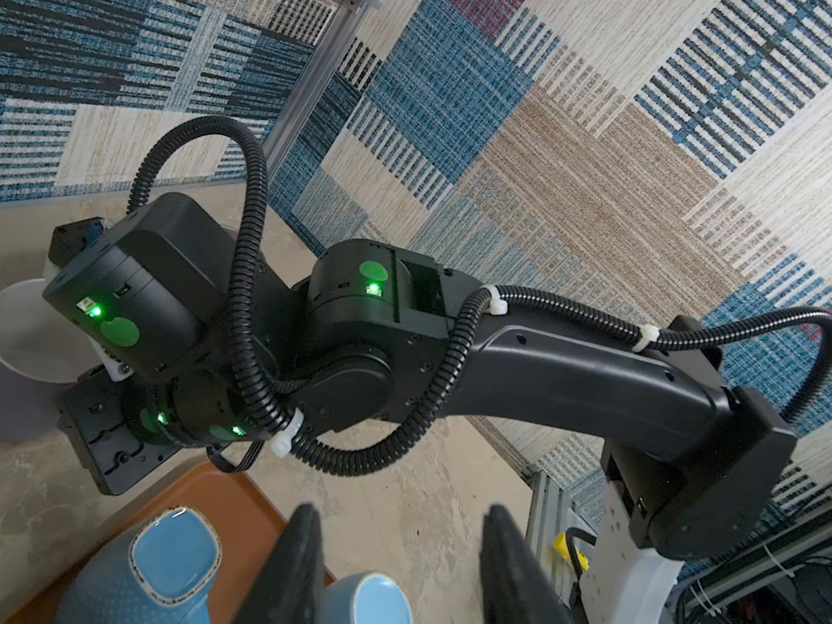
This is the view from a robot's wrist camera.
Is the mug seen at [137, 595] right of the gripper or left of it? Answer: left
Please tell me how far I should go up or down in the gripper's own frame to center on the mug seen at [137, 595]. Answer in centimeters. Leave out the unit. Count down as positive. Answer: 18.4
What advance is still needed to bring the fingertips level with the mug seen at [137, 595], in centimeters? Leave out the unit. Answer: 9.4
